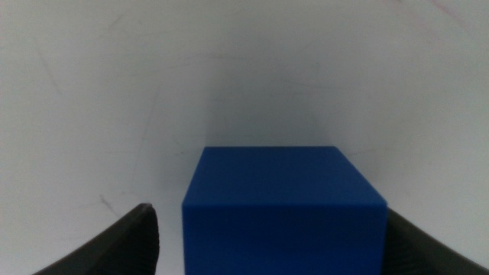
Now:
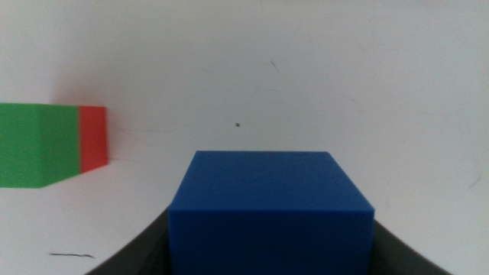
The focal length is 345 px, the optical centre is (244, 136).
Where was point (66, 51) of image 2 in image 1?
out of view
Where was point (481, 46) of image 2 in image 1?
out of view
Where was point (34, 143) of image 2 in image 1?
out of view
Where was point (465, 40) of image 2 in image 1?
out of view
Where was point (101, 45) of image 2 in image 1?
out of view
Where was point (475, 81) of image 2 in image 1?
out of view
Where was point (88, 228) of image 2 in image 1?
out of view
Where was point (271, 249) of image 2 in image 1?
moved
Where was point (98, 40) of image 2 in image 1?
out of view
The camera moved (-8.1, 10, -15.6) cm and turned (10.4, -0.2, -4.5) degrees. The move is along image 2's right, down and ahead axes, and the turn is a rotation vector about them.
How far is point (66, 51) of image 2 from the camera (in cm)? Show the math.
Same point in image 1: out of view, so can't triangulate
Depth by eye ≈ 29.5 cm
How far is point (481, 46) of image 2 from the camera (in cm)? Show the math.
Same point in image 1: out of view, so can't triangulate
Depth by eye ≈ 29.5 cm
